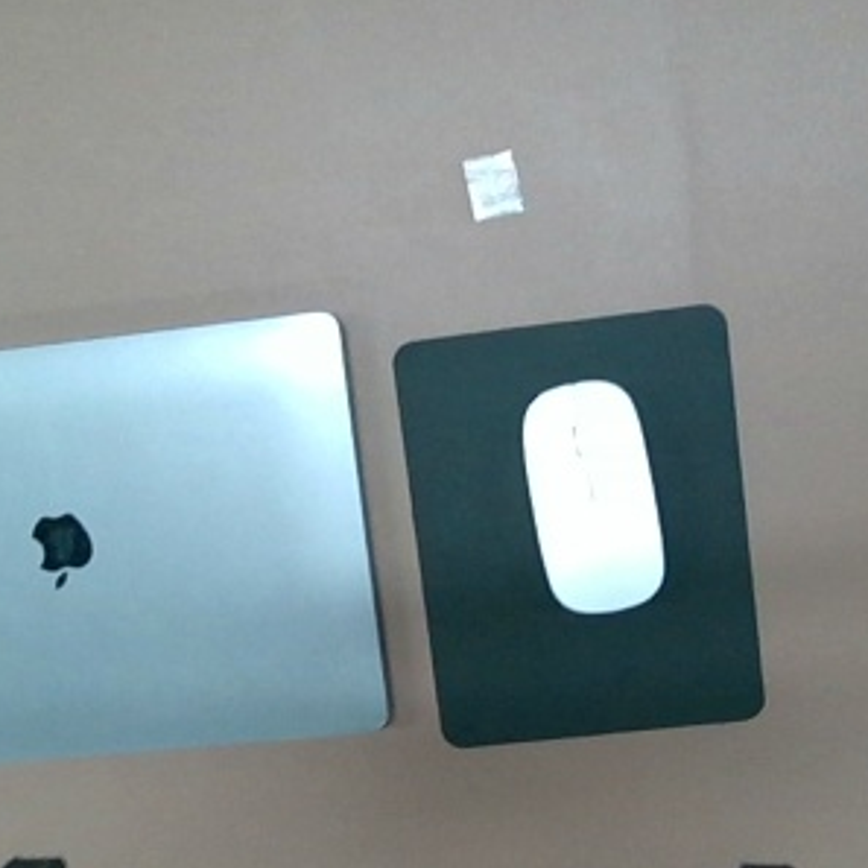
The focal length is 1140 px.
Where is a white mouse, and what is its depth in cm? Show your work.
Pixel: (594, 501)
Opposite edges: (573, 385), (614, 612)
Apparent size = sqrt((614 - 573)^2 + (612 - 385)^2) = 231 px
Physical size: about 11.5 cm
Depth = focal length * physical size / apparent size = 1140 * 11.5 / 231 = 56.8 cm
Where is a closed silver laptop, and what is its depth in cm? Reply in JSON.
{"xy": [74, 539], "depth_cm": 57.3}
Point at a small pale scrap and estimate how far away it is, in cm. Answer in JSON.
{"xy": [489, 188], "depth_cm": 55.1}
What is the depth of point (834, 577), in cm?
56.0
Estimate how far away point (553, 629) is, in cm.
57.1
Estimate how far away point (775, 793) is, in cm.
57.3
